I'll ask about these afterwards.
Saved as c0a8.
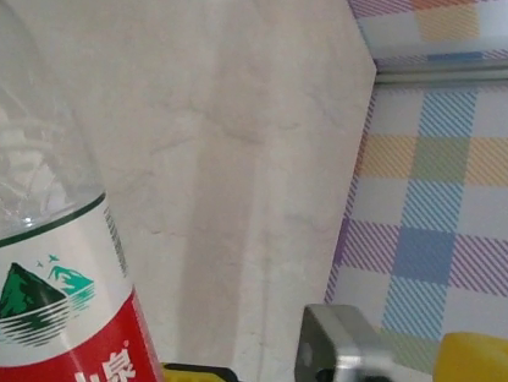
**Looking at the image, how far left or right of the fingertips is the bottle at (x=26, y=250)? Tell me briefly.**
Should be 0.050 m to the left.

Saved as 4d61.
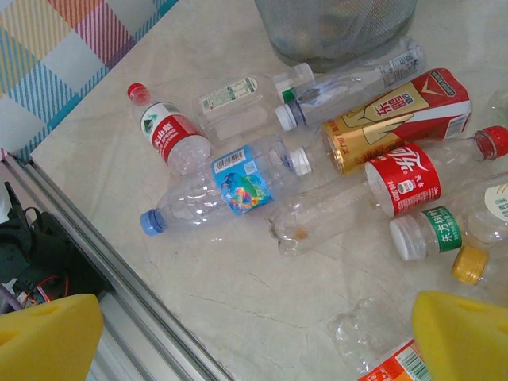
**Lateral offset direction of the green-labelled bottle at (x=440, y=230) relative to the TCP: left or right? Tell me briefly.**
Right, that's it.

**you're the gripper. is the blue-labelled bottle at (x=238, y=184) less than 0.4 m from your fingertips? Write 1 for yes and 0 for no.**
1

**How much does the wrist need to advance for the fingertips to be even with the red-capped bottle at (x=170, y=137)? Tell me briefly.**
The red-capped bottle at (x=170, y=137) is 0.319 m ahead.

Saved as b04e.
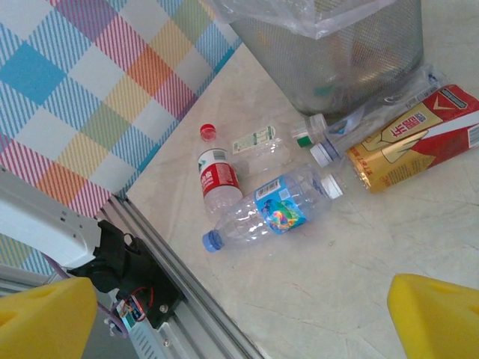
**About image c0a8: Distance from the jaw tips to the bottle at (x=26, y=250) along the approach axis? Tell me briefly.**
Estimated 0.052 m.

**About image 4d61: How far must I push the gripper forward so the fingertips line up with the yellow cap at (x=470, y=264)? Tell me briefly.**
About 0.133 m along the axis.

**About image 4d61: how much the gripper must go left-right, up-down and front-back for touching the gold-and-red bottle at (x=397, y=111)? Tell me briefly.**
0.144 m to the right, 0.008 m up and 0.246 m forward in the gripper frame.

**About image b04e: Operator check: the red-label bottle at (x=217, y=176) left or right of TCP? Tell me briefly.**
Confirmed: left.

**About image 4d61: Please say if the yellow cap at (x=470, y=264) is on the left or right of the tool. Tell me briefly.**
Right, I think.

